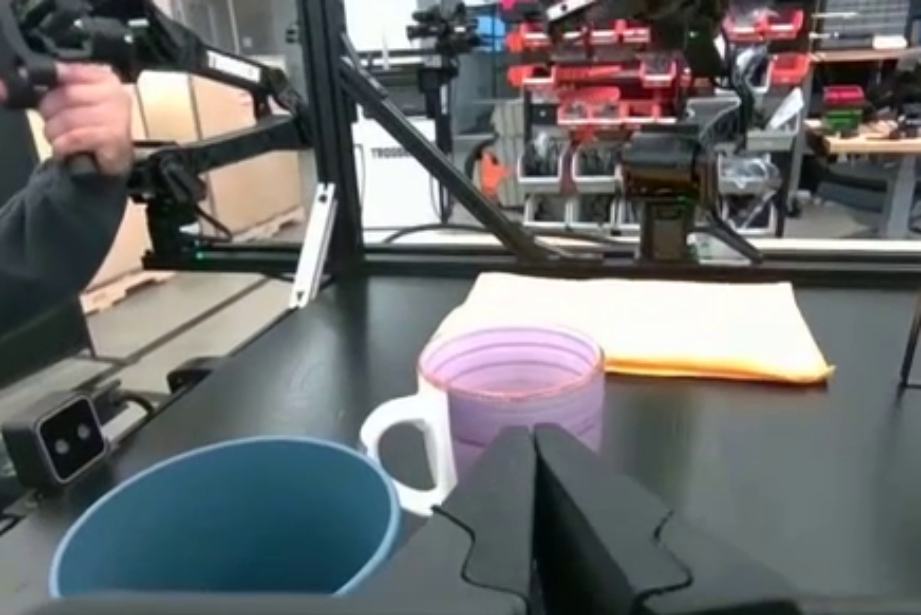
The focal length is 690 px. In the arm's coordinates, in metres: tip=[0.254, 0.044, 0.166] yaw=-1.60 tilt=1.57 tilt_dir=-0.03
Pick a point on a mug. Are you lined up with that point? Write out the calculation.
Mug: pixel (510, 400)
Where the gripper would land if it went straight down: below the image
Gap right in the image ≈ 0.005 m
Gap up in the image ≈ 0.156 m
Image right, in the arm's axes = (cos(yaw), sin(yaw)) = (cos(-1.60), sin(-1.60)) = (-0.029, -1.000)
Image up, in the arm's axes = (-sin(yaw), cos(yaw)) = (1.000, -0.029)
Move = gap right · image right + gap up · image up = 0.005 · (-0.029, -1.000) + 0.156 · (1.000, -0.029) = (0.156, -0.010) m
Goal = tip + move = (0.254, 0.044) + (0.156, -0.010) = (0.410, 0.034) m
Length of the move = √(0.156² + (-0.010)²) = 0.156 m
Lined up (within 0.02 m)? 0.156 ≥ 0.02, so no
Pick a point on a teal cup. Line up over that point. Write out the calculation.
Teal cup: pixel (224, 523)
Where the gripper would land if it went straight down: below the image
Gap right in the image ≈ -0.088 m
Gap up in the image ≈ 0.082 m
Image right, in the arm's axes = (cos(yaw), sin(yaw)) = (cos(-1.60), sin(-1.60)) = (-0.029, -1.000)
Image up, in the arm's axes = (-sin(yaw), cos(yaw)) = (1.000, -0.029)
Move = gap right · image right + gap up · image up = -0.088 · (-0.029, -1.000) + 0.082 · (1.000, -0.029) = (0.085, 0.086) m
Goal = tip + move = (0.254, 0.044) + (0.085, 0.086) = (0.339, 0.130) m
Length of the move = √(0.085² + 0.086²) = 0.121 m
Lined up already (within 0.02 m)? 0.121 ≥ 0.02, so no
